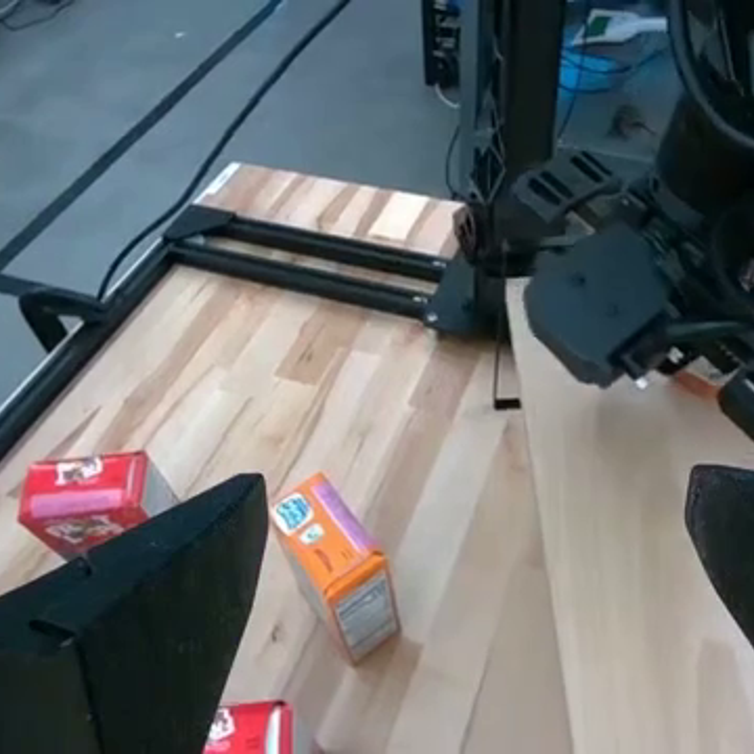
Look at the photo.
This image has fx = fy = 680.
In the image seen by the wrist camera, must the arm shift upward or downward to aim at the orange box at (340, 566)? down
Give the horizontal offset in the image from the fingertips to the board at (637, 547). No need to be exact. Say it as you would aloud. four inches to the right
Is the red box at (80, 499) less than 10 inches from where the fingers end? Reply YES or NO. NO
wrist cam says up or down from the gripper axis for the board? down
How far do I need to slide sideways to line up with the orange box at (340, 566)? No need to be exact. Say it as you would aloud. two inches to the left
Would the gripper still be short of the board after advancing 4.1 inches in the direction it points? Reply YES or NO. YES
